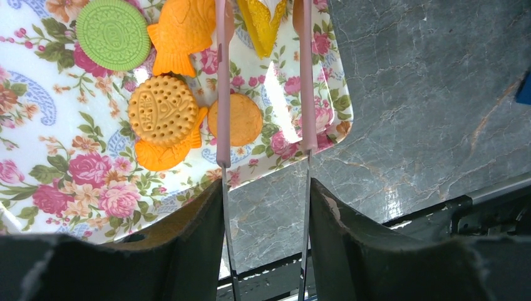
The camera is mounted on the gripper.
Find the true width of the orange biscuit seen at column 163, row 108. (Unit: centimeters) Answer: About 4.6 centimeters
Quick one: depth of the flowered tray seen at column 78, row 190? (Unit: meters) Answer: About 0.214 meters
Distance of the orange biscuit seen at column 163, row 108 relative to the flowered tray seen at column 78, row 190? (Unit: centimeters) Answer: About 10.5 centimeters
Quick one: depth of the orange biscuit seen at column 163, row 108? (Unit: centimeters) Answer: About 18.3 centimeters
